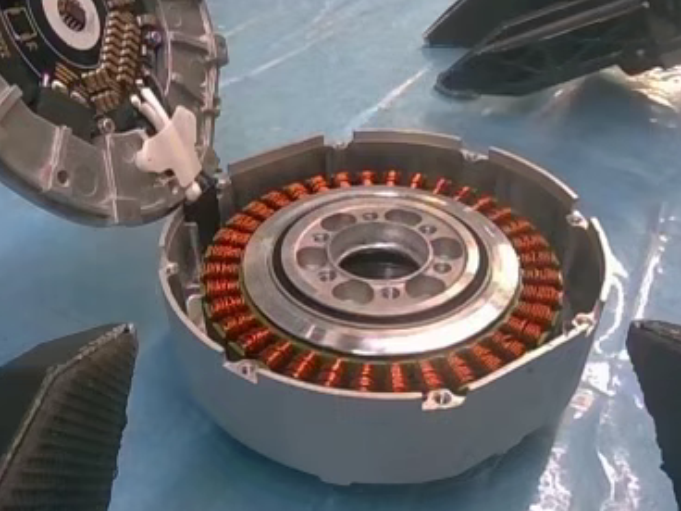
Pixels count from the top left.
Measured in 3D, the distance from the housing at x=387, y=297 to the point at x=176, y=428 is 5.7 centimetres.
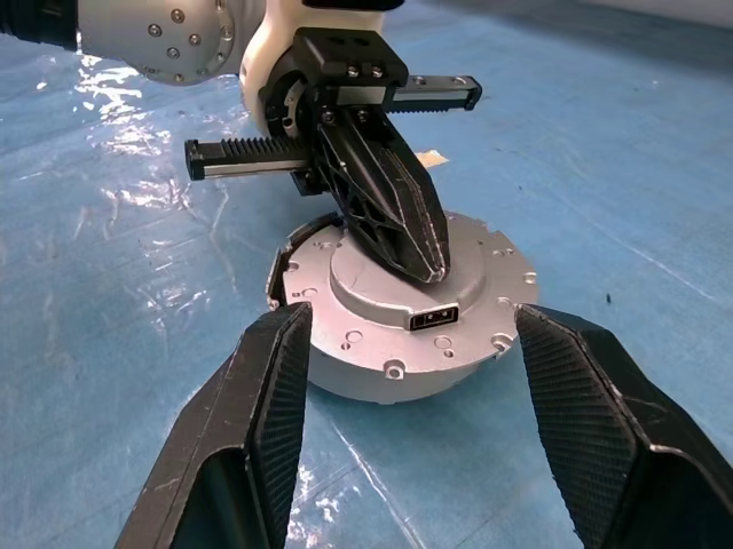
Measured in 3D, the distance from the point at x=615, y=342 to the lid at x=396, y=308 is 7.7 centimetres.
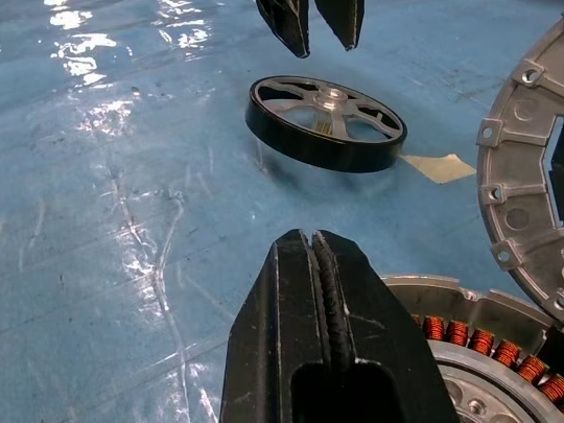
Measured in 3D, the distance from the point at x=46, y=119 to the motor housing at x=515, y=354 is 30.4 centimetres.
